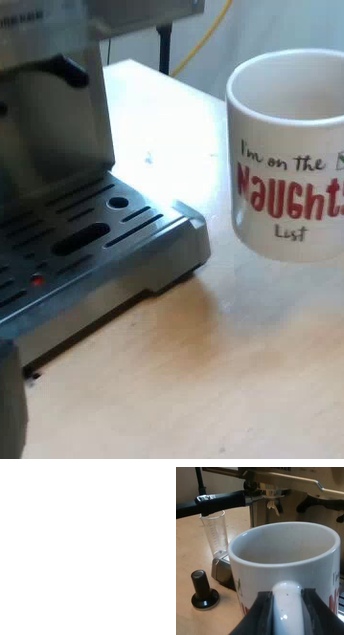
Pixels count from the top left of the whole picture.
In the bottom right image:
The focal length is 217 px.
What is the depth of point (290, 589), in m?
0.116
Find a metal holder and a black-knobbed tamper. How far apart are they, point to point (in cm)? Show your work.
Metal holder: at (270, 493), depth ≈ 35.0 cm
Black-knobbed tamper: at (202, 589), depth ≈ 39.1 cm
Offset in the image plane ≈ 20.2 cm
Depth offset = 39.1 − 35.0 = 4.1 cm
Distance = √(offset in the image plane² + depth offset²) = √(20.2² + 4.1²) = 20.6 cm
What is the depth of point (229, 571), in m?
0.420
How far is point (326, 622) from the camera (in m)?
0.077
